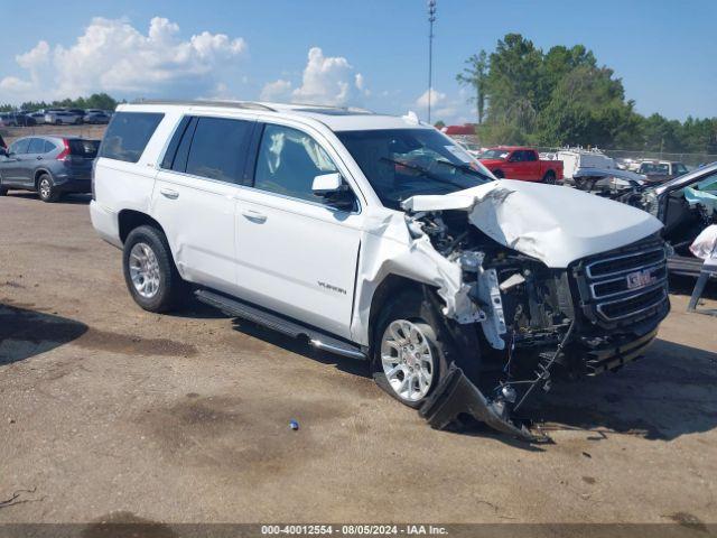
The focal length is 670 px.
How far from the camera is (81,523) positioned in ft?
11.3

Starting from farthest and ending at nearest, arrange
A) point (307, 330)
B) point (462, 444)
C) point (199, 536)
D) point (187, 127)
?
point (187, 127) → point (307, 330) → point (462, 444) → point (199, 536)

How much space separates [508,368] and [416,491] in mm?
1133

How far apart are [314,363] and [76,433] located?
6.63ft

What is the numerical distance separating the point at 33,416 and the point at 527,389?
342cm

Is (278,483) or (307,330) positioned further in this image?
(307,330)

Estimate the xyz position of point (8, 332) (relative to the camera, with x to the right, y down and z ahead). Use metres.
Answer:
(-3.23, 0.58, 6.23)

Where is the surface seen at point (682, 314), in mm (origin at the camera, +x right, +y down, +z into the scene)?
(3794, 531, 7891)

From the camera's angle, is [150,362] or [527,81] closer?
[150,362]

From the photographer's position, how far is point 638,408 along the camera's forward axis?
513cm

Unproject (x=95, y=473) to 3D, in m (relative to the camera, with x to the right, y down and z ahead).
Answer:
(-1.53, 1.19, 3.93)

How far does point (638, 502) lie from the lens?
151 inches

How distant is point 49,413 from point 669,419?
4431mm

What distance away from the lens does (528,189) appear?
5023mm

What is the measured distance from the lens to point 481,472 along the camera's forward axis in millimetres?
4070

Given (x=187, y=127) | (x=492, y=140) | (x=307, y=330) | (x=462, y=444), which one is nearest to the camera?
(x=462, y=444)

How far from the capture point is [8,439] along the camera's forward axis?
14.1 ft

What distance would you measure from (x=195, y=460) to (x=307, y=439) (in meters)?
0.73

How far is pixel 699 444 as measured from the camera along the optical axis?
4582mm

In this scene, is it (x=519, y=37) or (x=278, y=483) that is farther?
(x=519, y=37)

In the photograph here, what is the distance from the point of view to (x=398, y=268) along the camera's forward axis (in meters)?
4.54

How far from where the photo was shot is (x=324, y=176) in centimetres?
486

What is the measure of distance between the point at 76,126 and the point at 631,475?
56273 millimetres
